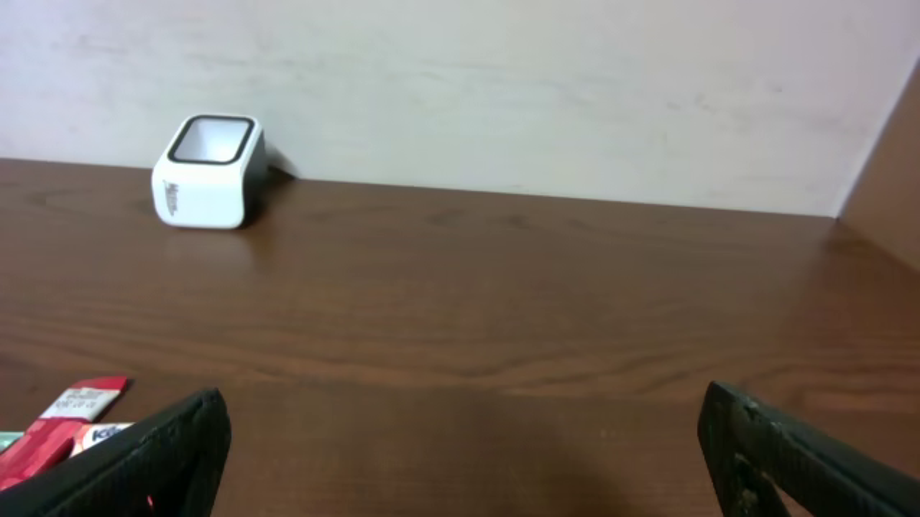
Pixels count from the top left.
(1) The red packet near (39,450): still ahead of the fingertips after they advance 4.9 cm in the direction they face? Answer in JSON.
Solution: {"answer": true}
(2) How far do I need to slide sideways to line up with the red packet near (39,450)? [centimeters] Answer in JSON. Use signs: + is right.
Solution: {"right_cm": -22.3}
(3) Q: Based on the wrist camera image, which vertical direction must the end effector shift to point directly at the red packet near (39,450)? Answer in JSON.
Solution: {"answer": "down"}
